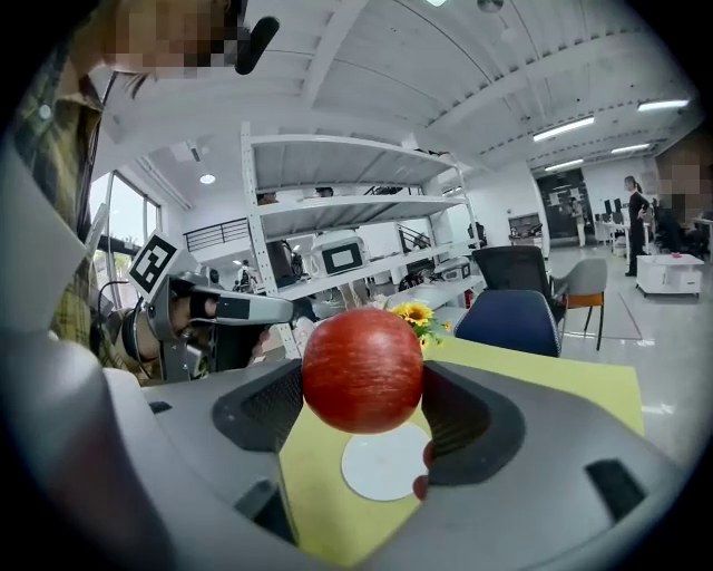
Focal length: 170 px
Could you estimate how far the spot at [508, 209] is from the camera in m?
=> Somewhere near 3.48 meters.
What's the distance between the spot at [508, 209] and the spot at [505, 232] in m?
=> roughly 0.66 meters
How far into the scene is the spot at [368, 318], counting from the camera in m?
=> Looks like 0.09 meters.
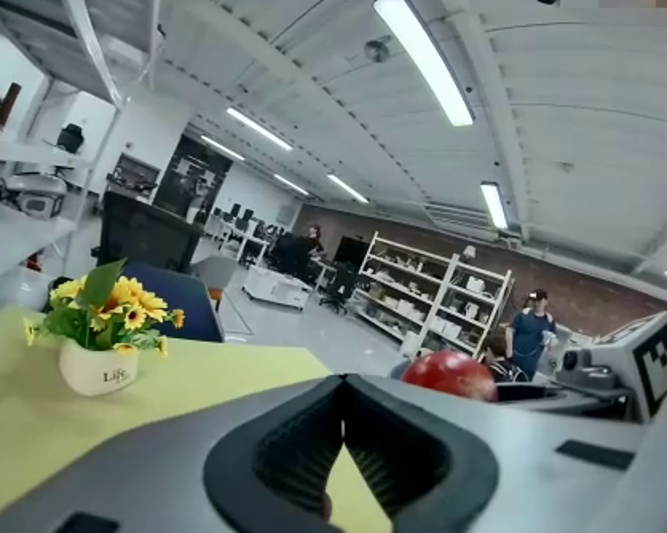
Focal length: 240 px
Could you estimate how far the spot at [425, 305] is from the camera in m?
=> Somewhere near 4.48 meters.
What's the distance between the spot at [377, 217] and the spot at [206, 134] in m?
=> roughly 4.04 meters
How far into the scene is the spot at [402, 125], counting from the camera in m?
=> Looks like 2.65 meters.
